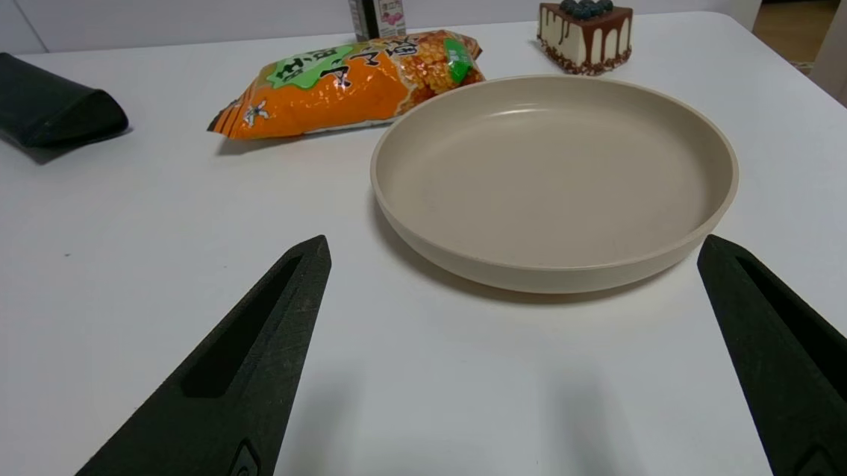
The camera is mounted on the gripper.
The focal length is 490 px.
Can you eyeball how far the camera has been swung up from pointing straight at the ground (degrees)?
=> 52
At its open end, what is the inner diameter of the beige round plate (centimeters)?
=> 20.5
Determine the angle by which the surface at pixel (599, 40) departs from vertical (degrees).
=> 7
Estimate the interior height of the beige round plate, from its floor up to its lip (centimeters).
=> 2.7
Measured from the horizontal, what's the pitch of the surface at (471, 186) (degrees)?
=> 3
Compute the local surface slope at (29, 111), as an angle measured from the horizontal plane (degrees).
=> 18
